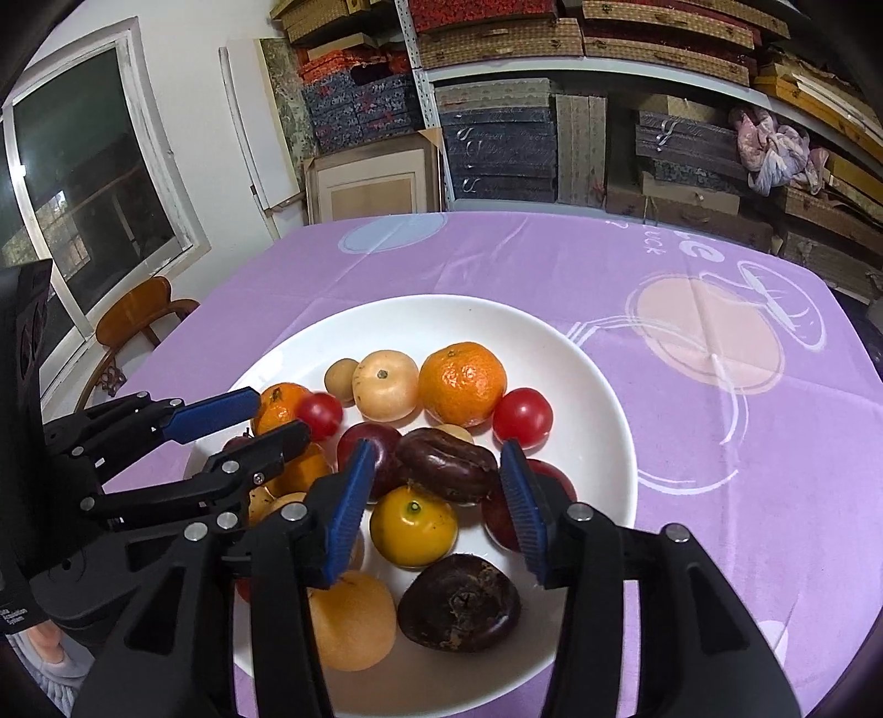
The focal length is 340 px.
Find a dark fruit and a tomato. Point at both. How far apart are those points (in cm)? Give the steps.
Dark fruit: pixel (461, 607), depth ≈ 10.5 cm
Tomato: pixel (522, 415), depth ≈ 16.2 cm
Gap across the image ≈ 7.5 cm
Depth gap = 16.2 - 10.5 = 5.7 cm
Total distance = √(gap across the image² + depth gap²) = √(7.5² + 5.7²) = 9.4 cm
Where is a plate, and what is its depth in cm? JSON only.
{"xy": [590, 439], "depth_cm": 15.4}
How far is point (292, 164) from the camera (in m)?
1.23
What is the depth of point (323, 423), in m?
0.17
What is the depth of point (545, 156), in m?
0.93
